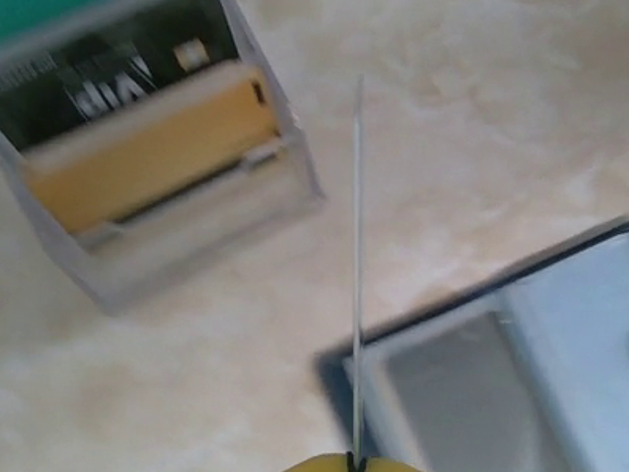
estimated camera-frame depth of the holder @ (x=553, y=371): 250 millimeters
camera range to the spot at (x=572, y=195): 279 millimeters
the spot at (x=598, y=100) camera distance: 290 millimeters
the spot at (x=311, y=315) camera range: 266 millimeters
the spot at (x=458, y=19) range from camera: 300 millimeters
